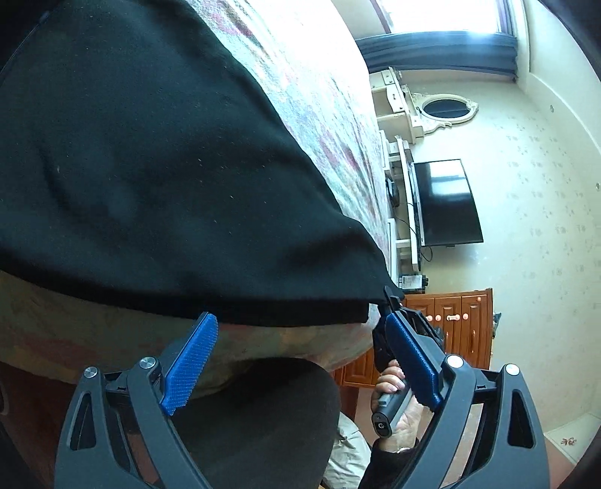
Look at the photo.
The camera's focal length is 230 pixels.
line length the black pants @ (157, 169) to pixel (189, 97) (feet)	0.2
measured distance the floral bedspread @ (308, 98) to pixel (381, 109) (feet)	7.9
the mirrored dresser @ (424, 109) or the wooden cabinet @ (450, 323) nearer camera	wooden cabinet
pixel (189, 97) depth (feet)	0.4
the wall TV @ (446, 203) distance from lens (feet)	5.2
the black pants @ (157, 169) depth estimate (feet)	0.3
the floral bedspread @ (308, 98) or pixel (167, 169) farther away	floral bedspread @ (308, 98)
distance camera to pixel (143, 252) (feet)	0.3
